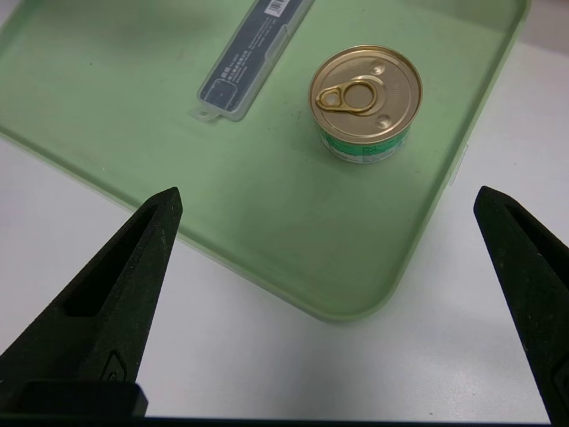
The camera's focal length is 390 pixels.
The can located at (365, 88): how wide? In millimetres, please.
About 65 mm across.

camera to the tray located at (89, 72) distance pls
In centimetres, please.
Looks like 31.2 cm.

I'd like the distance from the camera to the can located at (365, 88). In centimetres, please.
I'd say 23.0 cm.

